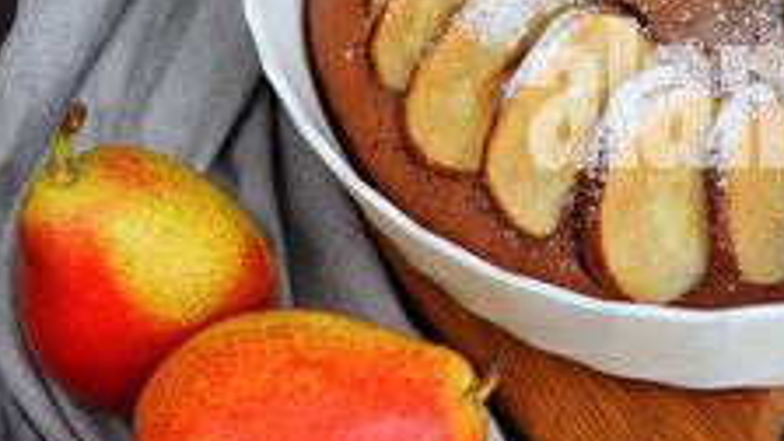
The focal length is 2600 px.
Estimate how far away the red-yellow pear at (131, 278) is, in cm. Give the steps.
Edges: (36, 172), (276, 302)
True span ≈ 7.5 cm
Span in the image = √((276 - 36)² + (302 - 172)²) = 273 px
Distance from the camera = focal length × true span / span in the image = 2600 × 7.5 / 273 = 71.4 cm
